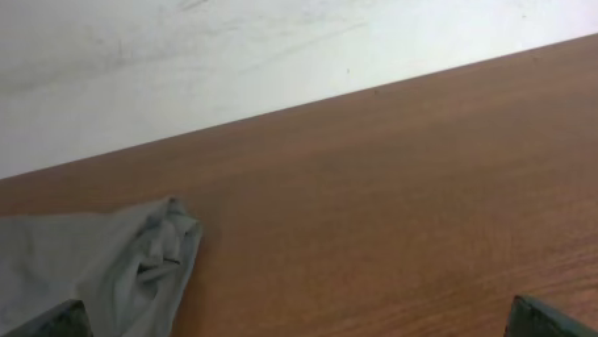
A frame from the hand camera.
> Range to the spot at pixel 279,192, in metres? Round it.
Roughly 0.45 m from the viewpoint.
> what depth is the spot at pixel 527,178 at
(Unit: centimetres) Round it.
39 cm.
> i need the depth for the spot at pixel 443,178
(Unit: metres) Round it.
I'd say 0.41 m.
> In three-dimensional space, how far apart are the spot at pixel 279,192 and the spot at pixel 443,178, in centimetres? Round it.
Somewhere around 16 cm.
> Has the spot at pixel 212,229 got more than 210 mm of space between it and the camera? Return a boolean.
True
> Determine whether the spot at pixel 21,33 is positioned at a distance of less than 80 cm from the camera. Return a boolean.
True
